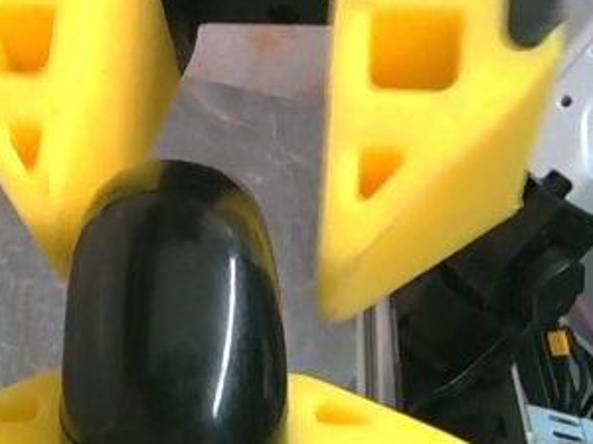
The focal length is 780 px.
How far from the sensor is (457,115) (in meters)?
0.088

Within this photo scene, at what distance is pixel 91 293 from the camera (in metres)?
0.069

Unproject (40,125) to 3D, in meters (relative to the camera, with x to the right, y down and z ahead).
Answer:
(-0.032, -0.012, 0.094)

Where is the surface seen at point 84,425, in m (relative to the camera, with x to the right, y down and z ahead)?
(-0.018, 0.017, 0.064)

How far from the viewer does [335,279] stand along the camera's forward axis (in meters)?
0.088

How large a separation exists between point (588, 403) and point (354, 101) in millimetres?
475

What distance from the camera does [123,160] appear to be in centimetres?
11.6

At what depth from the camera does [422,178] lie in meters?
0.088

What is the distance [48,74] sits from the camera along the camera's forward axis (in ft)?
0.310

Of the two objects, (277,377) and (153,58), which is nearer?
(277,377)

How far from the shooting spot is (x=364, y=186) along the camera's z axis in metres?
0.091

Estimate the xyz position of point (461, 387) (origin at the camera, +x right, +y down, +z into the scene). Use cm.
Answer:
(9.2, 9.3, 47.9)

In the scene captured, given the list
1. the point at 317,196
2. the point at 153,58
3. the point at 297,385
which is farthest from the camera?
the point at 317,196

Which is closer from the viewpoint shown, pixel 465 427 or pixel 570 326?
pixel 465 427

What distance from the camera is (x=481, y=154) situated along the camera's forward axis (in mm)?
90

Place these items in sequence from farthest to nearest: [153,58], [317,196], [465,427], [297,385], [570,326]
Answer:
[317,196], [570,326], [465,427], [153,58], [297,385]

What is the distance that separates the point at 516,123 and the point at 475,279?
340 mm

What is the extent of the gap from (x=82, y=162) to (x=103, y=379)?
4.1 centimetres

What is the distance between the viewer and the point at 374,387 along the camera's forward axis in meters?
0.477

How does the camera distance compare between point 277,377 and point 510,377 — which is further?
point 510,377

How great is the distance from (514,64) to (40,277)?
0.427 m

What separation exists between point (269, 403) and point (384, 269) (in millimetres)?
32

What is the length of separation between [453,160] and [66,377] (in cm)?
4.7
